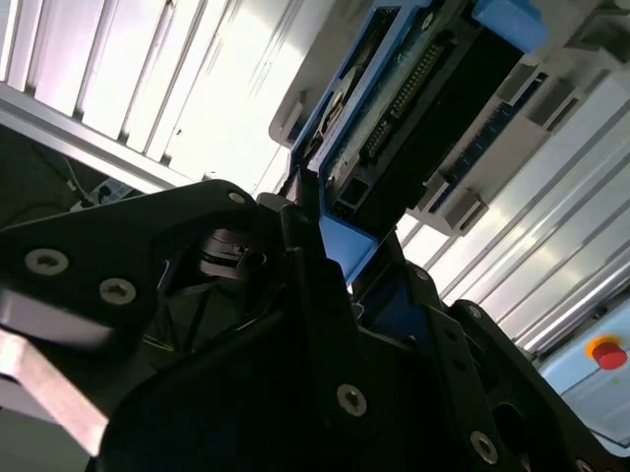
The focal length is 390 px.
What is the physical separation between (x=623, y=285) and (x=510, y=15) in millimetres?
449

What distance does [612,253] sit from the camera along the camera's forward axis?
0.396 m

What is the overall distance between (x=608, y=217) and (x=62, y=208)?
1.416 meters

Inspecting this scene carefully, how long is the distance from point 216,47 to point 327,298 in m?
0.282

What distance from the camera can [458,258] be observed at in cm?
40.3

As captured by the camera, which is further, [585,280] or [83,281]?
[585,280]

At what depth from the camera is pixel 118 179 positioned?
356 millimetres

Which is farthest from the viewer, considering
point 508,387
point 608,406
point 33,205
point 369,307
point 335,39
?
point 33,205

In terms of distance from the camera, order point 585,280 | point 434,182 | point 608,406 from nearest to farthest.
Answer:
1. point 434,182
2. point 585,280
3. point 608,406

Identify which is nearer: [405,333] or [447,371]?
[447,371]

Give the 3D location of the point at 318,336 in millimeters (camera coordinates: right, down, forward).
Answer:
(1, 19, 72)

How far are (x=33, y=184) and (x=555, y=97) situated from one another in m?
1.411

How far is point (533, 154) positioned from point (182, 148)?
0.310 meters

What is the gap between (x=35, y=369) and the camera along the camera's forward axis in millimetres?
60

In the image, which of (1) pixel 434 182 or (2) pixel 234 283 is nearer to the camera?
(2) pixel 234 283

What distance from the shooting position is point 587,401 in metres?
0.467

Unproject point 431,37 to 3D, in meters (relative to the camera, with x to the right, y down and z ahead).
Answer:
(0.031, -0.052, 0.102)

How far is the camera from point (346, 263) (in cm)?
12.6

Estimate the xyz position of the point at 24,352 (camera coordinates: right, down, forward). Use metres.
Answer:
(-0.045, 0.018, 0.060)

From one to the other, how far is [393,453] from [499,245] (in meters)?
0.374

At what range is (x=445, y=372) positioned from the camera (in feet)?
0.263

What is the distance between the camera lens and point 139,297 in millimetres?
66

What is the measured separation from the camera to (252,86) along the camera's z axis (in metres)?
0.317
